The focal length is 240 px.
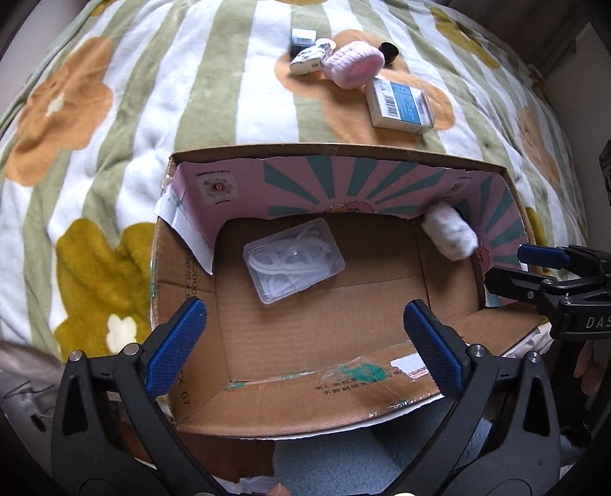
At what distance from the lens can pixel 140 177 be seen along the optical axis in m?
0.225

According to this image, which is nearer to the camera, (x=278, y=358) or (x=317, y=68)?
(x=278, y=358)

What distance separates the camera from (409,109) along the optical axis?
25.8 cm

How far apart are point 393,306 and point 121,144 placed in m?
0.397

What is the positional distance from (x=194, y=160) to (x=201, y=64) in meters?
0.253

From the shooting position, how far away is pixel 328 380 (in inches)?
6.29

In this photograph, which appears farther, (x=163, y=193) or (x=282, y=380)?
(x=282, y=380)

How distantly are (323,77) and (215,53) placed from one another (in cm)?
17.9

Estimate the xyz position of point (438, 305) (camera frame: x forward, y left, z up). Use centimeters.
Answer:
(23.3, -15.2, -8.0)

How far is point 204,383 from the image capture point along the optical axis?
13.8 centimetres

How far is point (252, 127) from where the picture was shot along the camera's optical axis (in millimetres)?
250

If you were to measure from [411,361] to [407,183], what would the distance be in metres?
0.155

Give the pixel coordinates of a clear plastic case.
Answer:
[293,260]

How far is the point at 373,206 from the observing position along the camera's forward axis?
0.227 m

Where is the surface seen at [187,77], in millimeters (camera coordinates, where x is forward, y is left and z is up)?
(258, 175, 233)

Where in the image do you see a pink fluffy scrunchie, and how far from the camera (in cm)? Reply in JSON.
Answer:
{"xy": [353, 64], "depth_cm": 23.2}

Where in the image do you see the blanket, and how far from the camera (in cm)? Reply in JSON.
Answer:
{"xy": [114, 171], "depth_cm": 22.2}

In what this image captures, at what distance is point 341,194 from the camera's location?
0.676 feet

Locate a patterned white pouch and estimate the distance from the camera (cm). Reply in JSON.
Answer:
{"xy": [309, 59], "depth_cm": 25.2}

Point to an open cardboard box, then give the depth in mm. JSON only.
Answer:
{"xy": [382, 404], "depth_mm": 110}

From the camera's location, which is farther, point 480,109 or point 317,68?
point 480,109

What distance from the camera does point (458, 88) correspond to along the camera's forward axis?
0.323 meters

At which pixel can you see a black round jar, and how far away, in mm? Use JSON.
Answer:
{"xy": [389, 50], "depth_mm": 297}
